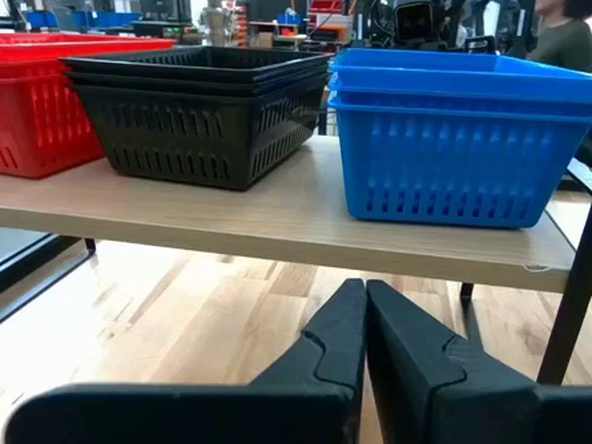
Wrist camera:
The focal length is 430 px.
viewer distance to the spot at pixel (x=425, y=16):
19.6 inches
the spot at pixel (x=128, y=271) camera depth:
18.4 inches
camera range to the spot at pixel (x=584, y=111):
6.3 inches
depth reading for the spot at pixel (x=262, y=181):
10.5 inches
